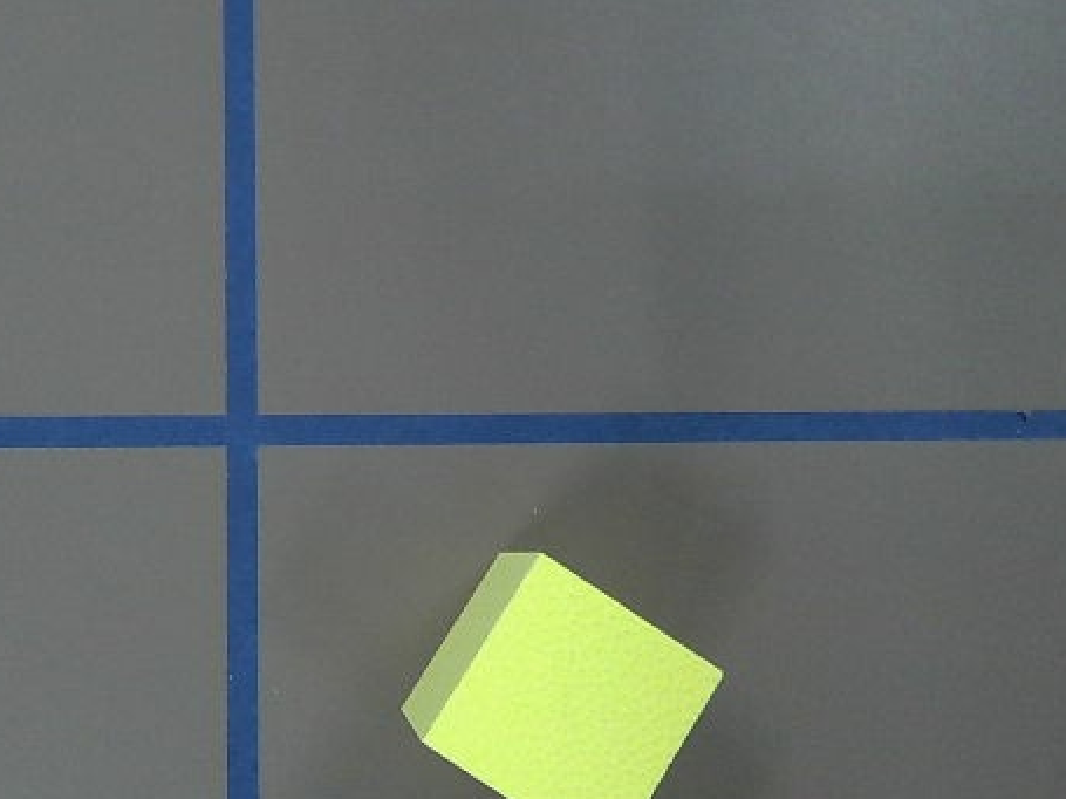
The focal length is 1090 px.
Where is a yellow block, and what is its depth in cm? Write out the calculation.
Pixel: (554, 694)
Edge pixels: (499, 793), (622, 604)
Size in pixels = √((622 − 499)² + (793 − 604)²) = 225 px
True size ≈ 6.0 cm
Distance = focal length × true size / size in pixels = 1090 × 6.0 / 225 = 29.1 cm
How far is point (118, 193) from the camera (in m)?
0.353
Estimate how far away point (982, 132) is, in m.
0.376
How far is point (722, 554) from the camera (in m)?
0.361
